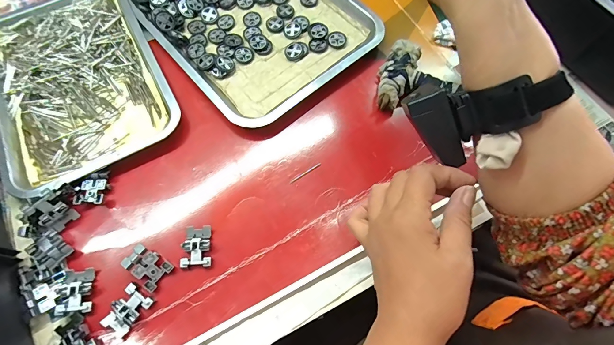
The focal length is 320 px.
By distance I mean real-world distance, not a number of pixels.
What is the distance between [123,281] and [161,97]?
227mm

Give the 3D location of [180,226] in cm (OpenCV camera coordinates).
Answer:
(-14.2, 6.0, 36.0)

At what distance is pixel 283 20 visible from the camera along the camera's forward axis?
1.575 ft

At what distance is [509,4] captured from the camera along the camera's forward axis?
8.97 inches

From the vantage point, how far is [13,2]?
20.26 inches

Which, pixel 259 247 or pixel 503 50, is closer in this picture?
pixel 503 50

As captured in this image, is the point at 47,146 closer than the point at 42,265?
No

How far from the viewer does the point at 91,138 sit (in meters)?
0.409

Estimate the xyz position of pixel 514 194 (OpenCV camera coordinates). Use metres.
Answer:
(0.163, 0.017, 0.252)

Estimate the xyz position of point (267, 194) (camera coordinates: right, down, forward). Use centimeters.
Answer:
(-4.7, 2.6, 38.1)

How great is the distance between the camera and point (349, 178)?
0.394 meters

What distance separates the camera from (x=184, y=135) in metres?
0.416

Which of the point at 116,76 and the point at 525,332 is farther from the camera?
the point at 116,76

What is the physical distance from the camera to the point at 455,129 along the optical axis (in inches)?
10.31

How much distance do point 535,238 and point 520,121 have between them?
9.8 cm

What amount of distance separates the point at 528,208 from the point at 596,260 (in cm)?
5.2

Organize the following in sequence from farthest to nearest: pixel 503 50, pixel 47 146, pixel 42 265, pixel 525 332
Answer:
pixel 47 146
pixel 42 265
pixel 525 332
pixel 503 50

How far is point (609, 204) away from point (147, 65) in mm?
507

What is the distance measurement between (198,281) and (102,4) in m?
0.444

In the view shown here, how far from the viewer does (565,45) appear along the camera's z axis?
0.457 metres

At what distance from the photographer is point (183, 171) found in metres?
0.397

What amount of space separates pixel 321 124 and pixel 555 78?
0.246m

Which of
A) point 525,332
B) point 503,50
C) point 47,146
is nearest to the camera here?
point 503,50
